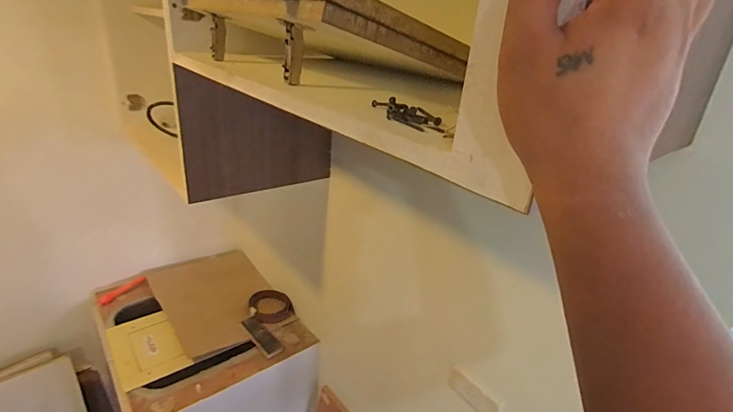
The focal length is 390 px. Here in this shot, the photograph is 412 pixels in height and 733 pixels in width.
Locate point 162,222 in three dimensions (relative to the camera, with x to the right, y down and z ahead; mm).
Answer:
(-823, 67, 1583)

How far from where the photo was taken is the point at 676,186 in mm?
494

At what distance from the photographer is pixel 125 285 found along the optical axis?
1532mm

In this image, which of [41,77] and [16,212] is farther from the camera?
[16,212]

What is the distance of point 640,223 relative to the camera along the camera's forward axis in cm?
18.0

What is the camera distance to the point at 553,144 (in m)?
0.184

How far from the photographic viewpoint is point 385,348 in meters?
1.259

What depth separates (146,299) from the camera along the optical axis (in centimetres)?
150.7

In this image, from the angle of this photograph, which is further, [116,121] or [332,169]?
[116,121]

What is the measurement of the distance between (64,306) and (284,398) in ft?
2.905

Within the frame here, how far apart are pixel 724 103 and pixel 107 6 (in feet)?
4.736

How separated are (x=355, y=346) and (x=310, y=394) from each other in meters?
0.304

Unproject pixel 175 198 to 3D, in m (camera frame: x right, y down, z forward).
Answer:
(-0.767, -0.029, 1.578)

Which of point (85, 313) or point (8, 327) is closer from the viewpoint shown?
point (8, 327)

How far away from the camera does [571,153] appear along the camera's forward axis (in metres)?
0.181

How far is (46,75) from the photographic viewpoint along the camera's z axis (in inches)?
44.78

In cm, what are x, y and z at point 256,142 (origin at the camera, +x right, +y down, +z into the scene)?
(-25.4, -14.6, 90.6)

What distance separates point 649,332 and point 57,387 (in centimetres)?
191.9

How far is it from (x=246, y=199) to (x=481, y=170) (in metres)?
1.531

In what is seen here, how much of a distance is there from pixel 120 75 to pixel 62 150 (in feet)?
1.021

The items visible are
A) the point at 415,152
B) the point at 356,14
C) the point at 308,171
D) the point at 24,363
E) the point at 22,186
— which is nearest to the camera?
the point at 415,152

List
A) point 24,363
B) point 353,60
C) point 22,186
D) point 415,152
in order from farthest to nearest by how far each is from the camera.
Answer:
point 24,363
point 22,186
point 353,60
point 415,152

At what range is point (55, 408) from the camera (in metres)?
1.481
